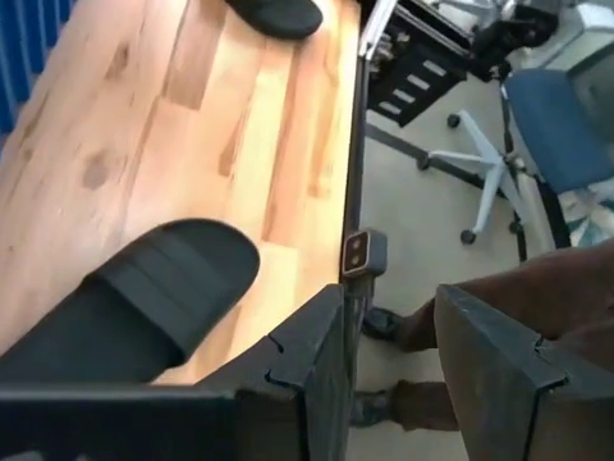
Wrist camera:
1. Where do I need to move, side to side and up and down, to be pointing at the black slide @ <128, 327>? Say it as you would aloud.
Seven inches left; four inches down.
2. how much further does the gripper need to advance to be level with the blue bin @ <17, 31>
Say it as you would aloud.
Eight inches.
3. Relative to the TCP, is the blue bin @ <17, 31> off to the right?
No.
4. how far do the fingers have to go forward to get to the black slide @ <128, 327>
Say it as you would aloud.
Six inches.
